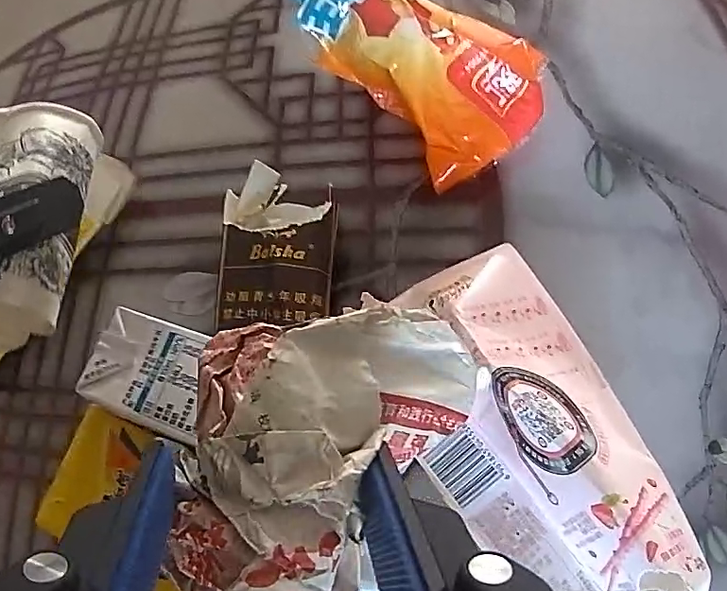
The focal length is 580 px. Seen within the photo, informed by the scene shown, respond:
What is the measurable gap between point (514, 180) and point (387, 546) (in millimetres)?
217

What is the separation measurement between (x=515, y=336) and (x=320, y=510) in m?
0.115

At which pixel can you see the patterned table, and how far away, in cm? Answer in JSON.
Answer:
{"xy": [686, 105], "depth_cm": 28.6}

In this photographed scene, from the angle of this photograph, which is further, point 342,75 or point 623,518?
point 342,75

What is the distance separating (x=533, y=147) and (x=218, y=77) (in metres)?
0.188

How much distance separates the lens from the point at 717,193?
26.1 centimetres

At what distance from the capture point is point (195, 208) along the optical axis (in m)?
0.287

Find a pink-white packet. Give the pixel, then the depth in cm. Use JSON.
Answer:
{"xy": [556, 436], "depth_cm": 16.8}

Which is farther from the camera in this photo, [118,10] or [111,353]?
[118,10]

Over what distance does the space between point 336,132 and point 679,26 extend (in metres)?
0.246

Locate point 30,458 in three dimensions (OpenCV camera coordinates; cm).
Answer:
(-15.7, 7.8, 23.7)

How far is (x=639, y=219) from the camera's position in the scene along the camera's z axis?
0.850ft

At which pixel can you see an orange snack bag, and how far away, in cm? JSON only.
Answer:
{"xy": [423, 78], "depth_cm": 24.9}

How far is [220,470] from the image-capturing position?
4.41 inches

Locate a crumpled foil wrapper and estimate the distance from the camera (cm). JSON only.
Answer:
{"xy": [300, 425], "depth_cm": 11.5}

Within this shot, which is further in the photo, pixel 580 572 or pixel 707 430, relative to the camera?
pixel 707 430

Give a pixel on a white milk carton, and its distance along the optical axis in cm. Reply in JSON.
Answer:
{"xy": [148, 379], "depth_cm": 19.1}

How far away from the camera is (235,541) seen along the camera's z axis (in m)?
0.111

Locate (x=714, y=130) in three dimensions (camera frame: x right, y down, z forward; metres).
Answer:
(0.203, -0.093, 0.277)

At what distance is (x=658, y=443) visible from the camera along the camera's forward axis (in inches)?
8.49

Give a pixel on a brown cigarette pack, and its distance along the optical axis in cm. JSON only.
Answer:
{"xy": [277, 267], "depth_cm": 23.5}

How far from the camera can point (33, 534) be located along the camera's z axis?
221 mm

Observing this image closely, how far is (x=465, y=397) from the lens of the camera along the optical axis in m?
0.136
